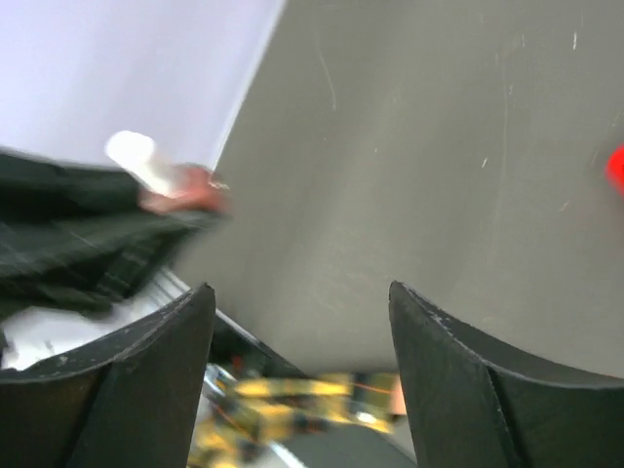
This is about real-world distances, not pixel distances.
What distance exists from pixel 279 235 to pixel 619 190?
0.492m

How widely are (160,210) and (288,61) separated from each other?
0.673m

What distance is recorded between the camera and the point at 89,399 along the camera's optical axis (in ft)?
0.199

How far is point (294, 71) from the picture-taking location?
2.490 ft

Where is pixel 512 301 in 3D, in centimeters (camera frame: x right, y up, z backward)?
(25.0, -8.1, -47.4)

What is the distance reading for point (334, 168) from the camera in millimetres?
659

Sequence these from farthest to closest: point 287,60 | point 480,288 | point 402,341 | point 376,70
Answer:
point 287,60 → point 376,70 → point 480,288 → point 402,341

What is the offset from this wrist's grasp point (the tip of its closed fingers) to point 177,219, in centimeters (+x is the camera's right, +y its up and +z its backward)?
(-6.5, 2.9, -4.7)

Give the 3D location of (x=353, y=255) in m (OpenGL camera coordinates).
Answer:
(0.066, -0.030, -0.607)

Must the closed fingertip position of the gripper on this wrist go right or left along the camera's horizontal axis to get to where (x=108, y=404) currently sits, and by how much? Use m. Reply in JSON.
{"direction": "left", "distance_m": 0.032}

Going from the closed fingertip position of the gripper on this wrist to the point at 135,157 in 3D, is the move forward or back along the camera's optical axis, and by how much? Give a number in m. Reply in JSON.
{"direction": "forward", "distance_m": 0.025}

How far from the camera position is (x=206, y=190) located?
0.199 m

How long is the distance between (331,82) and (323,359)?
0.488 meters

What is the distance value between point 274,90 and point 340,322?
486mm

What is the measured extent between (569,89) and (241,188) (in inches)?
22.15

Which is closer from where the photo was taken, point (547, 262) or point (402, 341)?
point (402, 341)

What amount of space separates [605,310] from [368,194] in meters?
0.342

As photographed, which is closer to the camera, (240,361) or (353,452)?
(353,452)

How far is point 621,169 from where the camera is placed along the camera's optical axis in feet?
1.231

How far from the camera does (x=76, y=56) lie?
625 millimetres

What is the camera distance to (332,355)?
593mm

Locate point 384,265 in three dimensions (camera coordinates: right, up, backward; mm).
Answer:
(109, -43, -575)

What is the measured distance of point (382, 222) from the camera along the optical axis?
59.1cm

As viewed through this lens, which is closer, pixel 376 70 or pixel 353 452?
pixel 353 452

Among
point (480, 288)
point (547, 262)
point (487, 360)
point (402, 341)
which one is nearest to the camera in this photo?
point (487, 360)

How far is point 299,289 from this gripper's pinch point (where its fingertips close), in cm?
50.5

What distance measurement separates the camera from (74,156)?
0.678 meters
